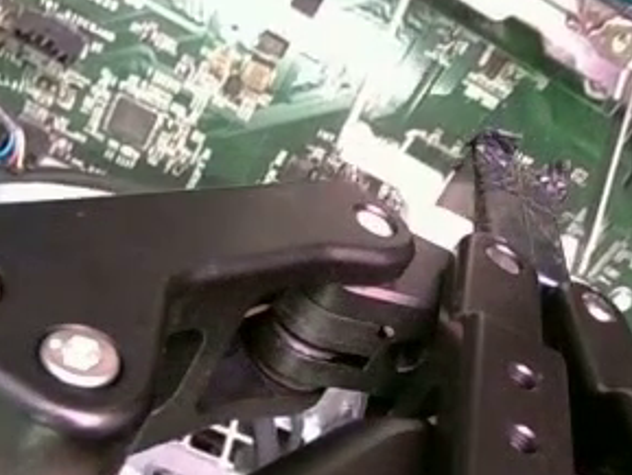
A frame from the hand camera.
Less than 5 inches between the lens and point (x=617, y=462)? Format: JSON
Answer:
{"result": true}
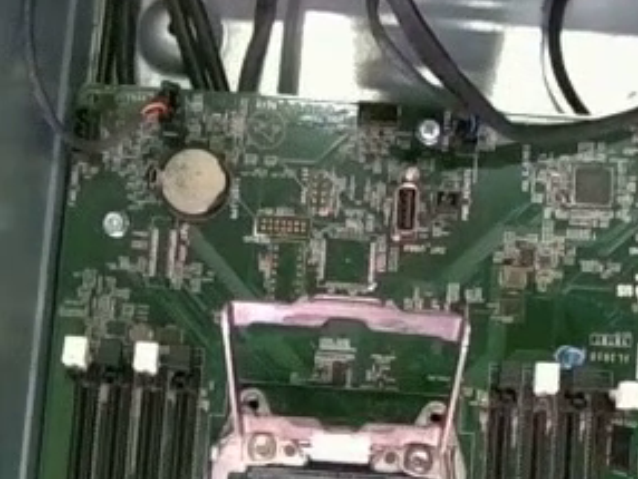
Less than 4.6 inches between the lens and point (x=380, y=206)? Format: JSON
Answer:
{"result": false}
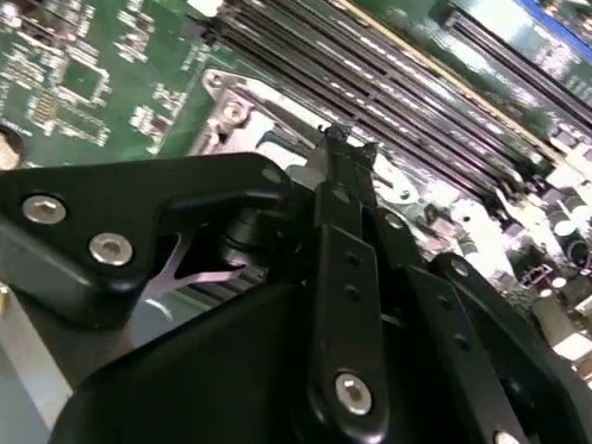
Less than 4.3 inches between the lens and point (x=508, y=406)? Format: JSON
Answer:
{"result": true}
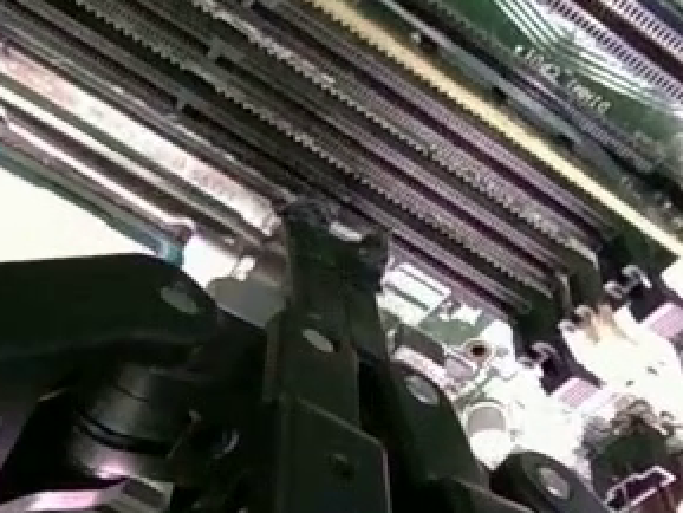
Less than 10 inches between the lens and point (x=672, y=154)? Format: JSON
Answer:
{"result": true}
